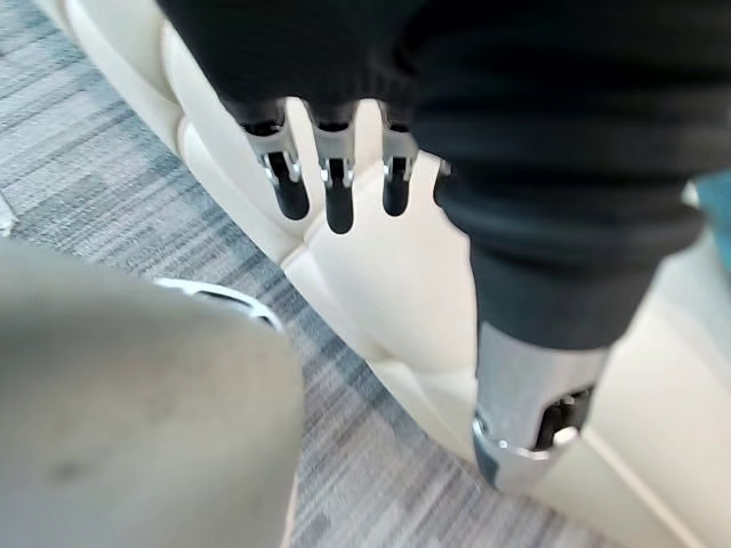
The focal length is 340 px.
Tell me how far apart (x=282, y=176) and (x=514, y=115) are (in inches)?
4.45

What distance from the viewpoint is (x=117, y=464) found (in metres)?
0.074

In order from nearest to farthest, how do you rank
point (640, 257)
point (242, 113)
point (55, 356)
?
point (640, 257)
point (55, 356)
point (242, 113)

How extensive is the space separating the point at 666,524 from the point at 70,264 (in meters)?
0.410

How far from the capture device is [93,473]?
0.071 m

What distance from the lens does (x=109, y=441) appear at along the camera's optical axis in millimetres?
75

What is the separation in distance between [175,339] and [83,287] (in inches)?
1.01

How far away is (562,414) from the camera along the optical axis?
0.074 m

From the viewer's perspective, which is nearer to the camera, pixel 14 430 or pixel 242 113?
pixel 14 430

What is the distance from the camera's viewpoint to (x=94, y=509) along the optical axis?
69 mm

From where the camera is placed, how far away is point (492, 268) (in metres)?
0.065

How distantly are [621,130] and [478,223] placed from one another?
0.075 feet

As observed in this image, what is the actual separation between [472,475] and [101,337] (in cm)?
73.2

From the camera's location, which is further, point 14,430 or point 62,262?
point 62,262

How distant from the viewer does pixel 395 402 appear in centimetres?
65.1

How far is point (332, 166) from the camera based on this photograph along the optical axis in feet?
0.484

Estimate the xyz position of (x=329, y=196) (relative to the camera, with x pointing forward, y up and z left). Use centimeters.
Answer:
(16.6, 4.2, 2.2)

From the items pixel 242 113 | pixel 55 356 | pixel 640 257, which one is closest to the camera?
pixel 640 257

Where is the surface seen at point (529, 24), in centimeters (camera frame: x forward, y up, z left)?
(4.3, 3.2, -1.9)

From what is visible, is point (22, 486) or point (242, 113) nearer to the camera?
point (22, 486)

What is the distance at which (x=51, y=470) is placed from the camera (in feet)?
0.221

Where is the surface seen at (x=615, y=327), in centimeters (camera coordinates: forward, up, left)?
(6.2, -0.8, -4.3)
